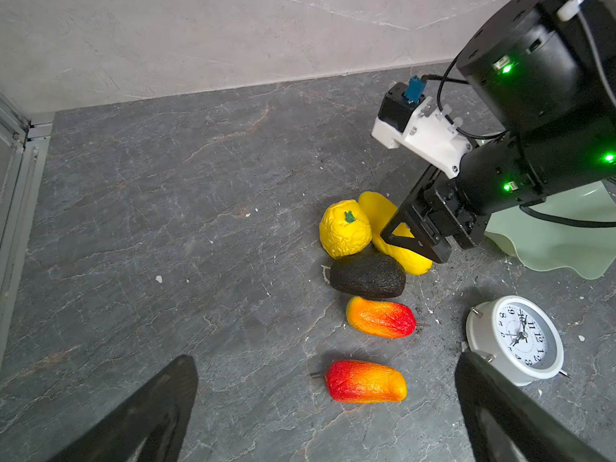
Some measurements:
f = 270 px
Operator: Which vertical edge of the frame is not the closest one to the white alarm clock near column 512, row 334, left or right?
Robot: left
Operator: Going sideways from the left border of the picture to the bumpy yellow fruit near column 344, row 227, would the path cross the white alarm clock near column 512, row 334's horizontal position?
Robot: no
